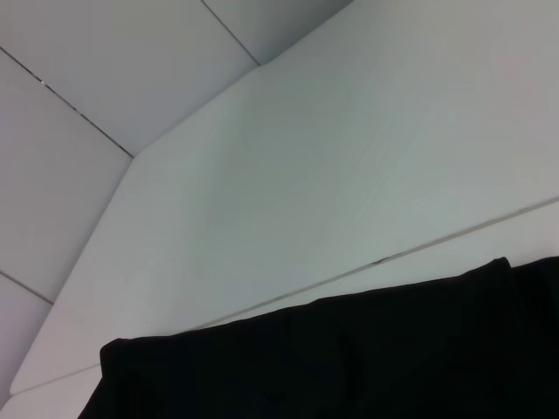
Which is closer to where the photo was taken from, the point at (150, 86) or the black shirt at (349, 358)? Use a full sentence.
Of the point at (150, 86) and the black shirt at (349, 358), the lower depth value goes to the black shirt at (349, 358).
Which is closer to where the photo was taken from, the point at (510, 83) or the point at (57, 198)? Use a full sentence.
Of the point at (510, 83) and the point at (57, 198), the lower depth value goes to the point at (510, 83).
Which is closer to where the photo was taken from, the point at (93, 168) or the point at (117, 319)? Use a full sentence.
Of the point at (93, 168) and the point at (117, 319), the lower depth value goes to the point at (117, 319).
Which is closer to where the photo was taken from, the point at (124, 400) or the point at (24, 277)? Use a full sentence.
Of the point at (124, 400) and the point at (24, 277), the lower depth value goes to the point at (124, 400).
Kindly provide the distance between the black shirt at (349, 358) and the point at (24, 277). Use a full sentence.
Taking depth into account, the black shirt at (349, 358) and the point at (24, 277) are 0.748 m apart.
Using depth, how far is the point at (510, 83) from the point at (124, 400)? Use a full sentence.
From the point at (510, 83) to the point at (124, 400) it is 0.490 m.
